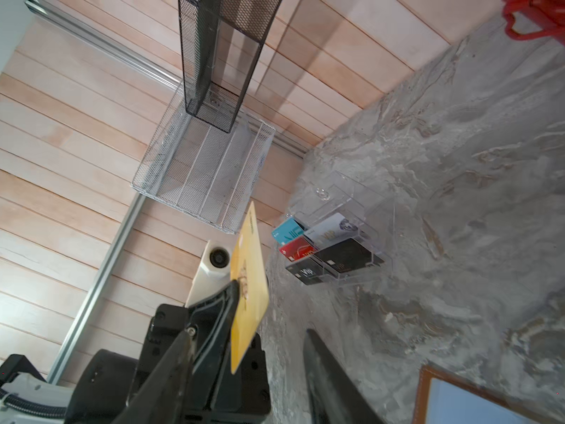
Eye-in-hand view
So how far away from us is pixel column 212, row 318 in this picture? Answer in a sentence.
The camera sees pixel column 212, row 318 at a depth of 0.172 m.
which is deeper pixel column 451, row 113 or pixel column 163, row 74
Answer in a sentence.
Between pixel column 451, row 113 and pixel column 163, row 74, the more distant from the lens is pixel column 163, row 74.
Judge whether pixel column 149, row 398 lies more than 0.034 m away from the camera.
Yes
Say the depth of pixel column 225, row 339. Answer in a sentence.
The range from the camera to pixel column 225, row 339 is 0.141 m.
